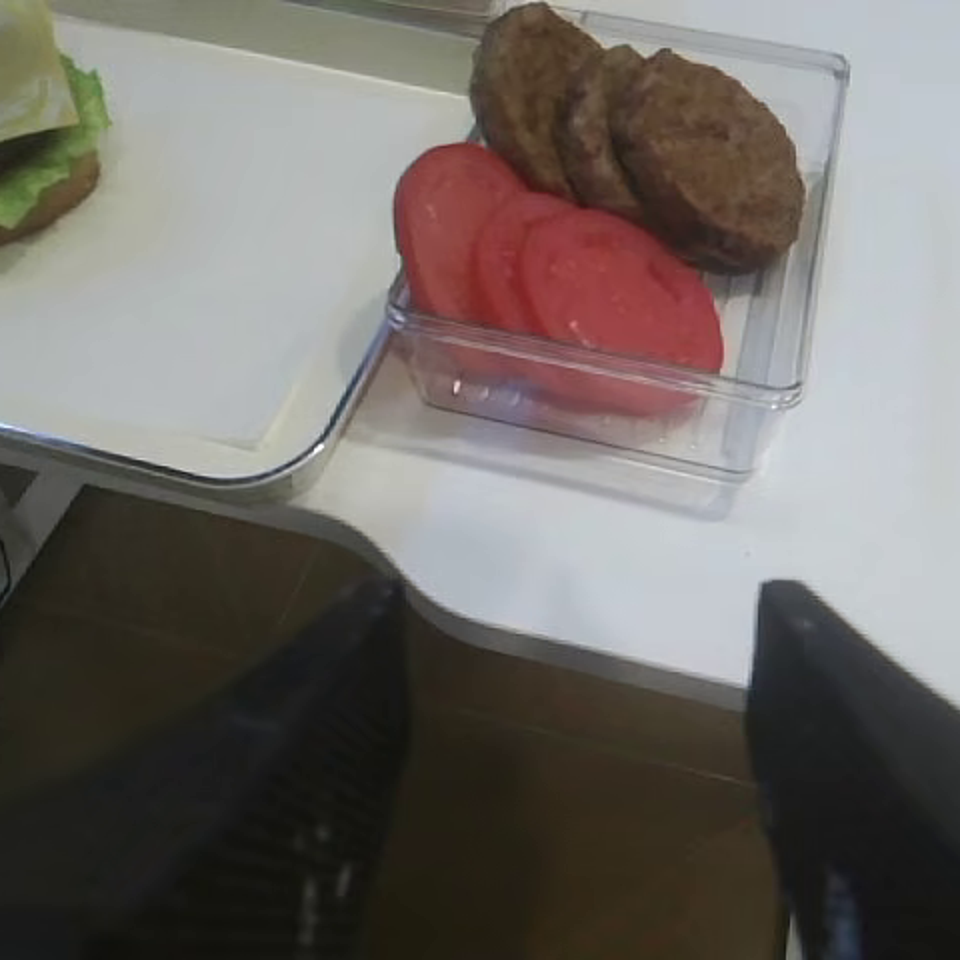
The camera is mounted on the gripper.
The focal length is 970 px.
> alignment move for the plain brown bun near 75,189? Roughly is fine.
194 mm to the left, 22 mm up
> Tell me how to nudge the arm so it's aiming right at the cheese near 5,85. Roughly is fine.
202 mm to the left, 60 mm up
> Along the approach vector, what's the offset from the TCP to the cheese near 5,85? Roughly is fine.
around 266 mm
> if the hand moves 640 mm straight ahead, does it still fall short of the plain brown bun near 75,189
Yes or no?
no
